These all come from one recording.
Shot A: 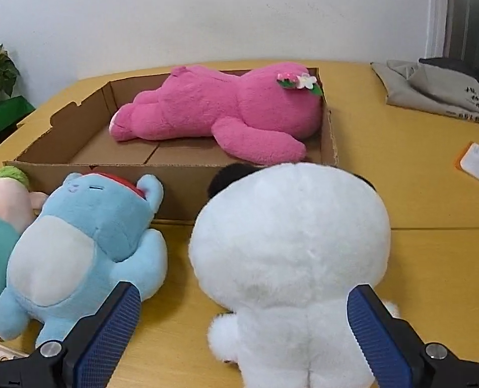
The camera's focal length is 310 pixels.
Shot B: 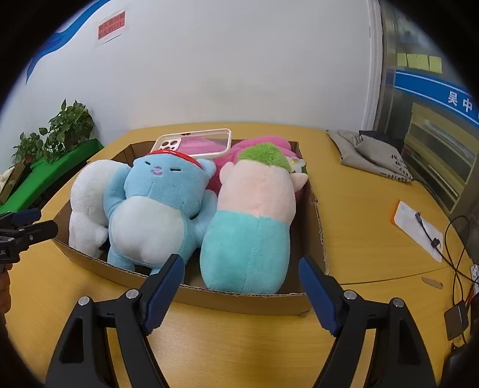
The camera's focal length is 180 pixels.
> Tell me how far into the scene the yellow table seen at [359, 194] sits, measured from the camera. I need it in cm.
45
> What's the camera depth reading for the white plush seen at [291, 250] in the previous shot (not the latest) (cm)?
18
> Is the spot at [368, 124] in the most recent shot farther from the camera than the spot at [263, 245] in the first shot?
Yes
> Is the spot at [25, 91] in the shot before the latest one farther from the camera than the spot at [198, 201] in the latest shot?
Yes
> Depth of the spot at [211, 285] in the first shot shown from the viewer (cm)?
20
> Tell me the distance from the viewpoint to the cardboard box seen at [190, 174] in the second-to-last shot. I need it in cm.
31
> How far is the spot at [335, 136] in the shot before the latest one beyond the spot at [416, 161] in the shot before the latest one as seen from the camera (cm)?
7
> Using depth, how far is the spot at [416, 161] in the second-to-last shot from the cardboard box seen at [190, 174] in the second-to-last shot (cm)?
36
